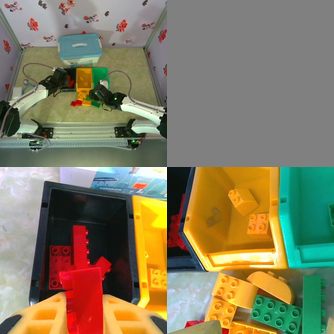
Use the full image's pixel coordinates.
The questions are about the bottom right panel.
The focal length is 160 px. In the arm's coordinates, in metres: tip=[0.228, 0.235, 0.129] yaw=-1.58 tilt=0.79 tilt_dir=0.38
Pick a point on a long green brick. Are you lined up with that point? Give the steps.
Long green brick: at (312, 305)
Going straight down, the gripper lands at: (302, 318)
Offset right in the image: about 0.012 m
Offset up in the image: about 0.014 m
Image right, in the arm's axes = (cos(yaw), sin(yaw)) = (cos(-1.58), sin(-1.58)) = (-0.009, -1.000)
Image up, in the arm's axes = (-sin(yaw), cos(yaw)) = (1.000, -0.009)
Move = offset right * image right + offset up * image up = 0.012 * (-0.009, -1.000) + 0.014 * (1.000, -0.009) = (0.014, -0.012) m
New position = tip + move = (0.228, 0.235) + (0.014, -0.012) = (0.242, 0.223) m
Distance to move = sqrt(0.014^2 + (-0.012)^2) = 0.018 m
Lined up (within 0.02 m)? 0.018 < 0.02, so yes
